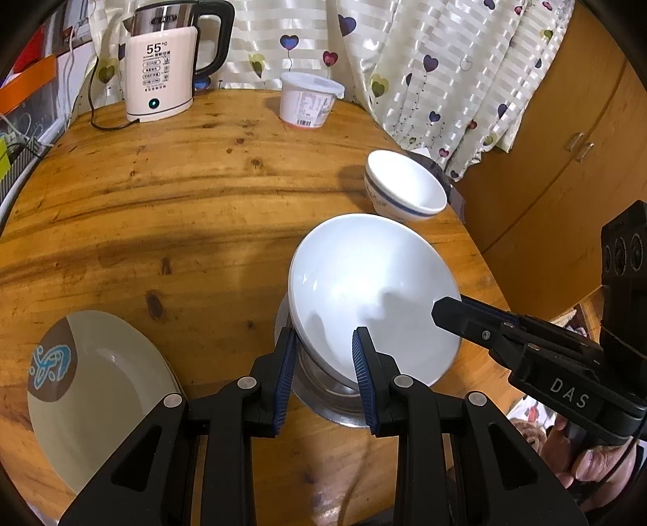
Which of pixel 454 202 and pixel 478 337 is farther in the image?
pixel 454 202

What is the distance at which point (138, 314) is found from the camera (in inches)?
6.49

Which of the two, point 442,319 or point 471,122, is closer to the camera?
point 442,319

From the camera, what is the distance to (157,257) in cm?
19.6

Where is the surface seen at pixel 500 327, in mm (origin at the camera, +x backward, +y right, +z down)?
(-101, 92, 29)

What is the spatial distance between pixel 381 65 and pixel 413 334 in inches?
28.61

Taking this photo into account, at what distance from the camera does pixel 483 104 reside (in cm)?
59.9

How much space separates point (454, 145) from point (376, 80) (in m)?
0.429

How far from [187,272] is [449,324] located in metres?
0.209

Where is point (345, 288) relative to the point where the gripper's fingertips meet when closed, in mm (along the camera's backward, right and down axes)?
(-22, 15, -24)

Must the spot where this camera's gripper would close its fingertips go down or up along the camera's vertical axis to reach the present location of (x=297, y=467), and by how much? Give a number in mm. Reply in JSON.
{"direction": "down", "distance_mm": 110}

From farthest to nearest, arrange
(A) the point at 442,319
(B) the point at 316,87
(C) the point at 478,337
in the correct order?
(B) the point at 316,87 > (A) the point at 442,319 > (C) the point at 478,337

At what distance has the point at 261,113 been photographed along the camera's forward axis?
0.399 meters

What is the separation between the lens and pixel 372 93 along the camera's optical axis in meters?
0.604

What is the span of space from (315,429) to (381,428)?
0.405 ft

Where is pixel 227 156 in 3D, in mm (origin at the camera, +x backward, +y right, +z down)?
(-298, -130, -157)

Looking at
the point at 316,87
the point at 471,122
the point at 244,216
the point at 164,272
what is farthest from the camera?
the point at 471,122

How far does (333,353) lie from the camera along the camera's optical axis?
0.403 ft

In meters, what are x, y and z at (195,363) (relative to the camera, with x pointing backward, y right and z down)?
(-0.163, -0.096, 0.070)

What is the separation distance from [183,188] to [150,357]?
201 mm

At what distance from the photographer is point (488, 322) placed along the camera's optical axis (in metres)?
0.111

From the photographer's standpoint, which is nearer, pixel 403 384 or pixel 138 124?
pixel 403 384

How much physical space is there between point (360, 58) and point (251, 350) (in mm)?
634

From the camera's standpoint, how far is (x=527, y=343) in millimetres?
79

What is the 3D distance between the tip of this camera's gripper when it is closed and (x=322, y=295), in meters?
0.023

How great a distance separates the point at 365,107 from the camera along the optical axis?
1.816ft

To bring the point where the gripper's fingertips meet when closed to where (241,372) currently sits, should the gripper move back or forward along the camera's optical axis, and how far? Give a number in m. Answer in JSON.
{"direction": "forward", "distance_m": 0.040}
